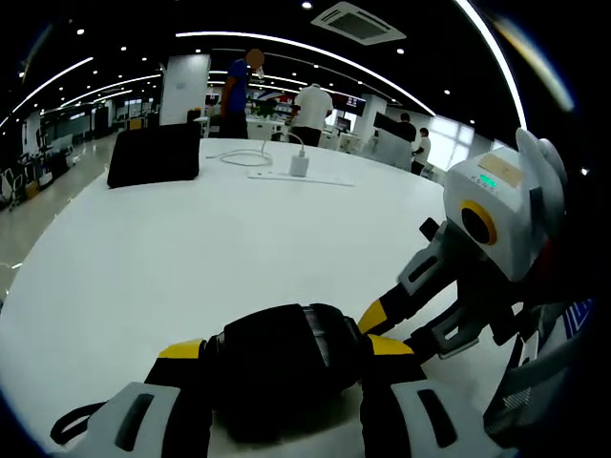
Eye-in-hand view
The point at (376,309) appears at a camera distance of 5.8 in.
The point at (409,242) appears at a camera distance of 13.4 in.
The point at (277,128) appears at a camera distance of 121.5 in.
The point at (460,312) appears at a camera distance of 3.8 in.
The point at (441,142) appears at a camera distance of 167.5 in.
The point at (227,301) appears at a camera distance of 6.9 in.
